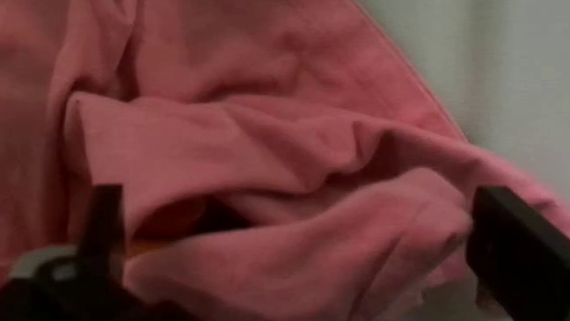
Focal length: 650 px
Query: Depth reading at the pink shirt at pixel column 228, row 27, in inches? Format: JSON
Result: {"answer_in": 9.1}
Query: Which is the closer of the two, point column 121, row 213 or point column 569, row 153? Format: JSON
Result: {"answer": "point column 121, row 213"}
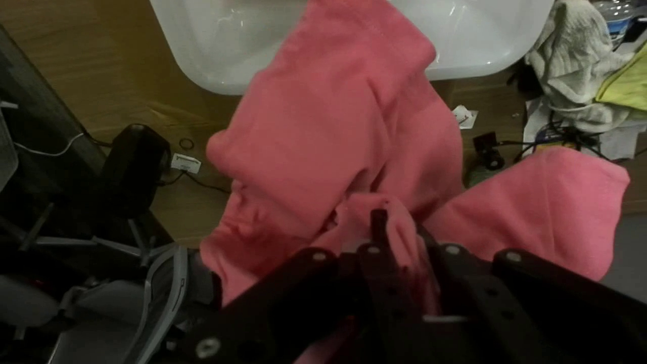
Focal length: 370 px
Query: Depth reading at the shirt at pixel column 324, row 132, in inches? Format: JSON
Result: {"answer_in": 6.4}
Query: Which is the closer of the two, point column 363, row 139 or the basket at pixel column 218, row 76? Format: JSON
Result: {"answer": "point column 363, row 139"}
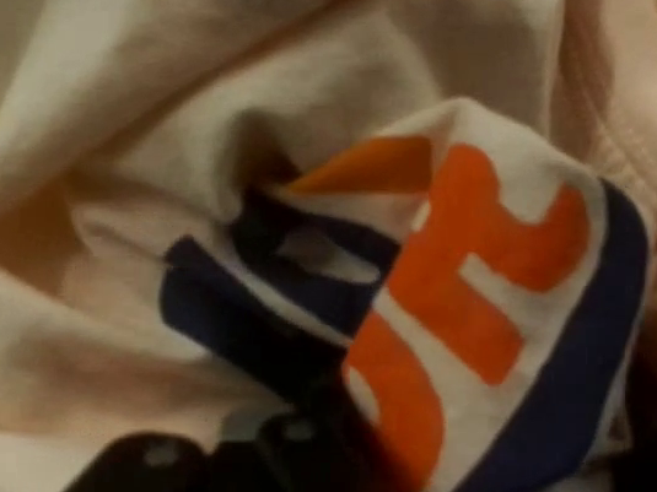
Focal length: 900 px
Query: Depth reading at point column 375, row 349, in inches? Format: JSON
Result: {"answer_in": 5.3}
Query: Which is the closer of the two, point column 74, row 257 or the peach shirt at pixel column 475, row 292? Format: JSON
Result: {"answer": "peach shirt at pixel column 475, row 292"}
